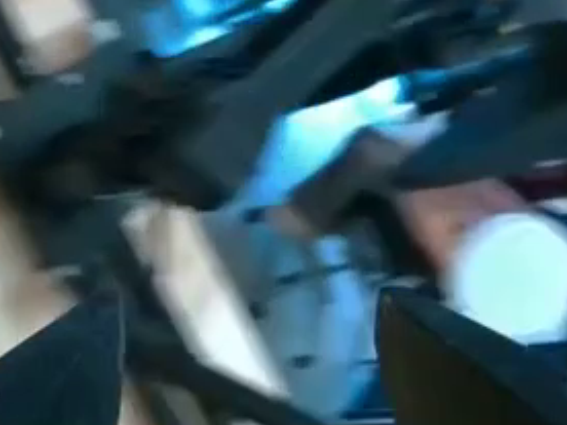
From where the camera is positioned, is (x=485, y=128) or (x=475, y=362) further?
(x=485, y=128)

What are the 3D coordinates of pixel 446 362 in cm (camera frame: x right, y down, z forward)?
(1.9, 1.8, 8.5)

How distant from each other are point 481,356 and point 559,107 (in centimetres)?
11.7

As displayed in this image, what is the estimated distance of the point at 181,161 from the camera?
381mm

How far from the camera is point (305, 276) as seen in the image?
8.920 feet

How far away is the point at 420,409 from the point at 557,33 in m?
0.15

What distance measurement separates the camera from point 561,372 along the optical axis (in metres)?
0.08

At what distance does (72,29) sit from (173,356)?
286 millimetres

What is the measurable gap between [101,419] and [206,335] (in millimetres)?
543

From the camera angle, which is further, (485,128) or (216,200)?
(216,200)

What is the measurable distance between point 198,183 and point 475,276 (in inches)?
10.50

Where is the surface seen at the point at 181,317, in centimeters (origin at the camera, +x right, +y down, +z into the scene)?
(-8.6, 8.7, 55.0)

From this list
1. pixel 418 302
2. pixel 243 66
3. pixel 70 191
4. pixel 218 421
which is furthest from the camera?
pixel 218 421

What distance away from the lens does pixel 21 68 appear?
1.481 ft

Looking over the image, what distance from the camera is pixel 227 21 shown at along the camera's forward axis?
2.58m

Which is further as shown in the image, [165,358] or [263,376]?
[263,376]

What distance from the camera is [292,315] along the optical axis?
8.440 feet

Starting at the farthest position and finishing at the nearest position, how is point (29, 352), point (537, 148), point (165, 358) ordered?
point (165, 358) → point (537, 148) → point (29, 352)

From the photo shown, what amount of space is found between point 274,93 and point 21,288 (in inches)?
8.20

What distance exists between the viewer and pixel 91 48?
0.56 metres

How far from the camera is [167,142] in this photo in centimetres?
37.4

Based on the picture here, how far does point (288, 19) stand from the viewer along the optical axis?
0.40 m

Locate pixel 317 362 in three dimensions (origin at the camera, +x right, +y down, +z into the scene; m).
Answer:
(0.123, 0.591, 2.682)
